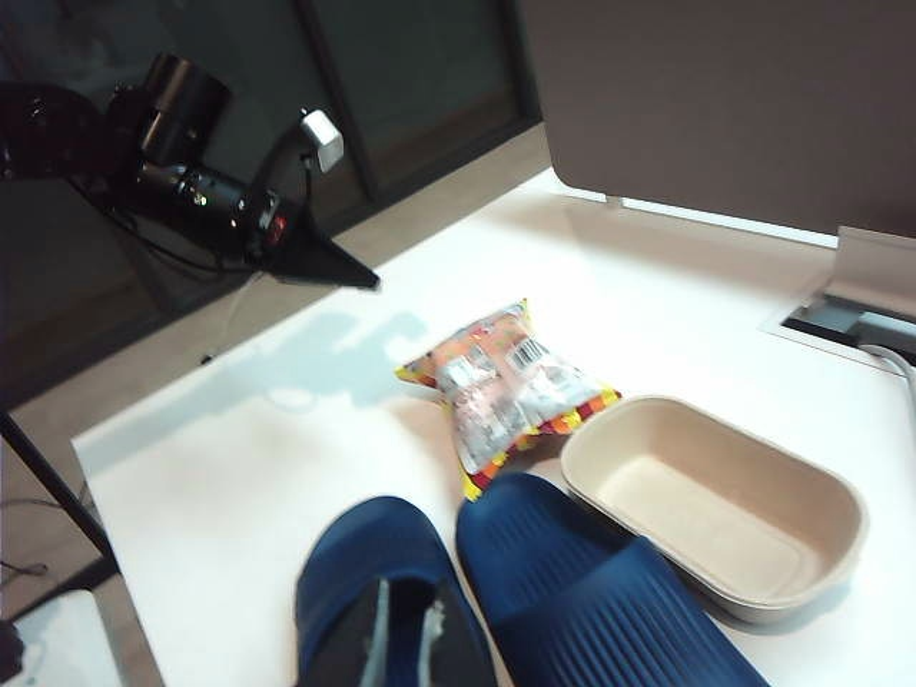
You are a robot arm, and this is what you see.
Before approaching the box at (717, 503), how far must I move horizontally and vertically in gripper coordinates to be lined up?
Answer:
right: 17.8 centimeters, down: 25.1 centimeters
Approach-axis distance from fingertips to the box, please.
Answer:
27.0 centimeters
